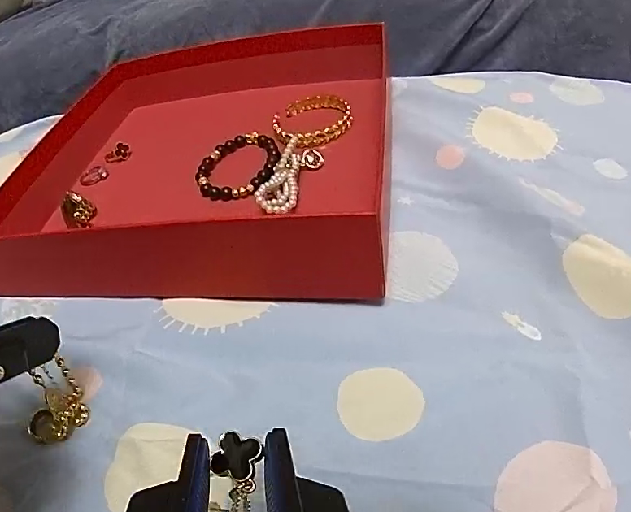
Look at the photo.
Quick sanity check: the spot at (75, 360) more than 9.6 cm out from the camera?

yes

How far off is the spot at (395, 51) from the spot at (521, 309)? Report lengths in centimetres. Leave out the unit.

65.7

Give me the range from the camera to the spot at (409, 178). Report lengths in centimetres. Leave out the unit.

29.5

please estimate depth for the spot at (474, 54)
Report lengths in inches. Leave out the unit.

29.7

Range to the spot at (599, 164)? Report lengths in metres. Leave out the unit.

0.289

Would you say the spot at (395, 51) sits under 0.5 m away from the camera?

no

